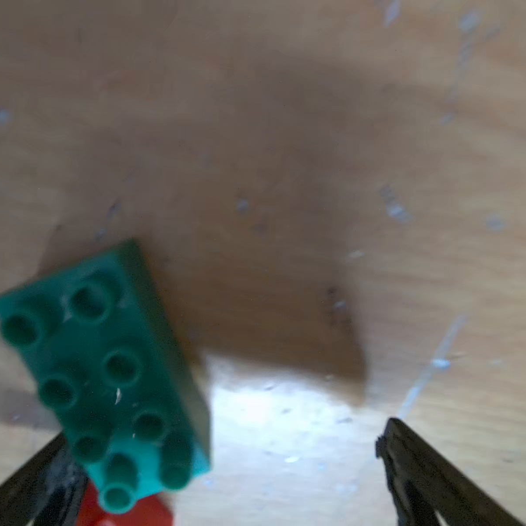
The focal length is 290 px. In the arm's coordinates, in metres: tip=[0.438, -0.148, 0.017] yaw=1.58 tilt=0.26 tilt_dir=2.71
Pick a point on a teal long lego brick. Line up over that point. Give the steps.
Teal long lego brick: at (86, 329)
Spot straight below the gripper: (225, 418)
Offset right in the image ≈ -0.036 m
Offset up in the image ≈ 0.041 m
Image right, in the arm's axes = (cos(yaw), sin(yaw)) = (cos(1.58), sin(1.58)) = (-0.009, 1.000)
Image up, in the arm's axes = (-sin(yaw), cos(yaw)) = (-1.000, -0.009)
Move = offset right · image right + offset up · image up = -0.036 · (-0.009, 1.000) + 0.041 · (-1.000, -0.009) = (-0.041, -0.036) m
Target = tip + move = (0.438, -0.148) + (-0.041, -0.036) = (0.397, -0.184) m
Length of the move = √((-0.041)² + (-0.036)²) = 0.055 m
Lined up before the move (within 0.02 m)? 0.055 ≥ 0.02, so no
